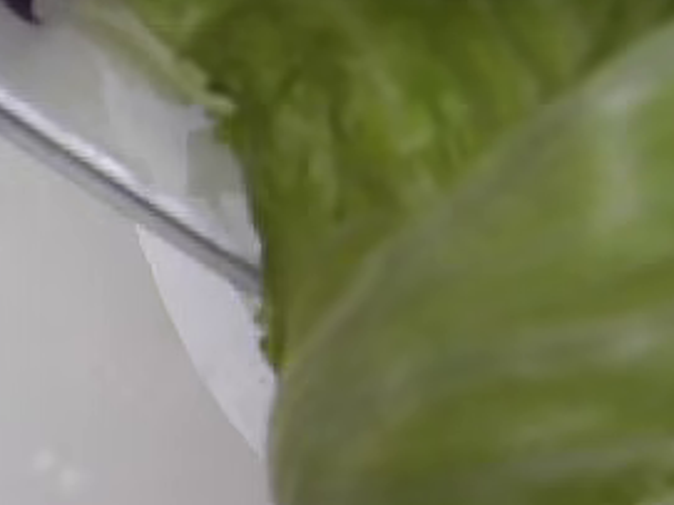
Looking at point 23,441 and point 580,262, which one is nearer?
point 580,262

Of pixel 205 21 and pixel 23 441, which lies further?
pixel 23 441

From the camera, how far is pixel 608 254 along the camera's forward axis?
0.096 m

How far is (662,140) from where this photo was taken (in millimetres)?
95

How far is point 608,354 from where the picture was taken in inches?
3.83

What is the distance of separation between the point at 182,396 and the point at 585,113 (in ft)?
0.404

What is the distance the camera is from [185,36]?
0.535 ft

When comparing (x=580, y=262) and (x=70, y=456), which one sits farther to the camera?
(x=70, y=456)

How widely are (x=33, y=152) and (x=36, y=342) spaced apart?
0.032 m

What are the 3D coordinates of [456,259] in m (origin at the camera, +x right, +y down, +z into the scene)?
(0.010, 0.001, 0.101)

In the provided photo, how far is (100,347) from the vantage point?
20.4cm

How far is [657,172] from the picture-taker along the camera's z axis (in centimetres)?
9.5

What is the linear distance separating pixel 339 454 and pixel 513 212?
0.027m

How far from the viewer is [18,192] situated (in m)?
0.198

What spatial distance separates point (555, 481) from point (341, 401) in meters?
0.020

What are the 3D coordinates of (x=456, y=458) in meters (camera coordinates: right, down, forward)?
(0.010, 0.017, 0.101)

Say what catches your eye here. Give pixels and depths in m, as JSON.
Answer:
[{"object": "lettuce", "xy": [548, 322], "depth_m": 0.098}]

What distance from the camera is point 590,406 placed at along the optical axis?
0.098m
